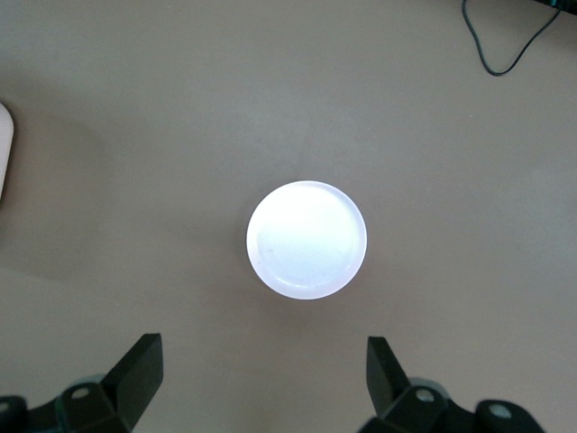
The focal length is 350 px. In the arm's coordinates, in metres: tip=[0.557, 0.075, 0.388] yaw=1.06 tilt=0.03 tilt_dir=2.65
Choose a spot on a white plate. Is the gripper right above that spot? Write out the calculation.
White plate: pixel (307, 230)
Spot straight below the gripper: (281, 235)
Gap right in the picture ~ 0.041 m
Gap up in the picture ~ 0.007 m
Picture right, in the arm's axes = (cos(yaw), sin(yaw)) = (cos(1.06), sin(1.06)) = (0.489, 0.872)
Picture up, in the arm's axes = (-sin(yaw), cos(yaw)) = (-0.872, 0.489)
Move = gap right * picture right + gap up * picture up = 0.041 * (0.489, 0.872) + 0.007 * (-0.872, 0.489) = (0.014, 0.039) m
Goal = tip + move = (0.557, 0.075) + (0.014, 0.039) = (0.571, 0.114) m
Length of the move = sqrt(0.014**2 + 0.039**2) = 0.041 m
Lined up (within 0.02 m)? 0.041 >= 0.02, so no
